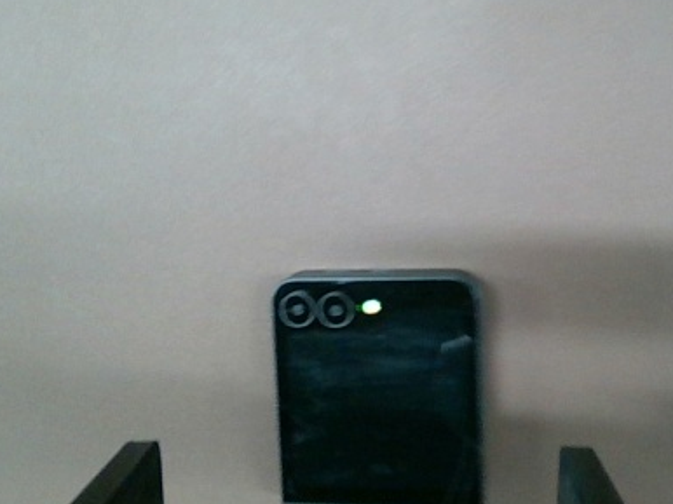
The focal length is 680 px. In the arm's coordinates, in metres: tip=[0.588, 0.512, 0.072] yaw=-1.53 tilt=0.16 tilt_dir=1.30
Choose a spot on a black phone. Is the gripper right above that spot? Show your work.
Black phone: at (377, 346)
Spot straight below the gripper: (407, 375)
Gap right in the image ≈ -0.011 m
Gap up in the image ≈ 0.009 m
Image right, in the arm's axes = (cos(yaw), sin(yaw)) = (cos(-1.53), sin(-1.53)) = (0.041, -0.999)
Image up, in the arm's axes = (-sin(yaw), cos(yaw)) = (0.999, 0.041)
Move = gap right × image right + gap up × image up = -0.011 × (0.041, -0.999) + 0.009 × (0.999, 0.041) = (0.009, 0.011) m
Goal = tip + move = (0.588, 0.512) + (0.009, 0.011) = (0.597, 0.523) m
Distance to move = √(0.009² + 0.011²) = 0.014 m
Lined up (within 0.02 m)? 0.014 < 0.02, so yes
